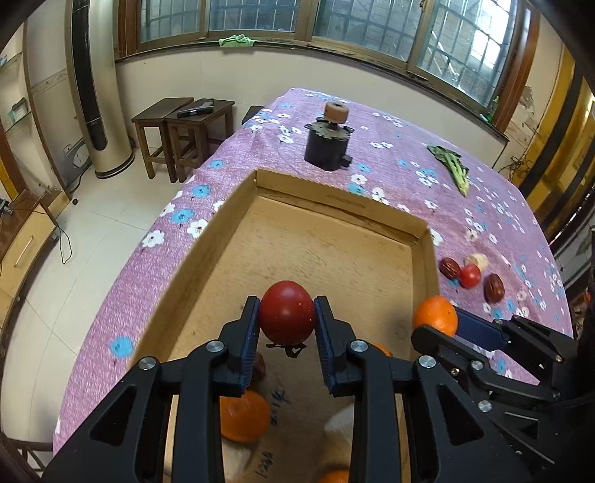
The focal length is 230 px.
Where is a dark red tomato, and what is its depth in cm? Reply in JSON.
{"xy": [286, 314], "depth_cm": 10.3}
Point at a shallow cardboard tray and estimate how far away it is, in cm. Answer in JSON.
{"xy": [360, 252], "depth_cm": 22.8}
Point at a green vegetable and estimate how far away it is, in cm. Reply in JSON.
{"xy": [449, 158], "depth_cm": 40.4}
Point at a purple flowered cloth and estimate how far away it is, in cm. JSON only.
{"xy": [393, 168], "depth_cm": 35.2}
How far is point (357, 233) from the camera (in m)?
0.24
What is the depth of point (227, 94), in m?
1.16
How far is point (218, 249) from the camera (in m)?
0.20
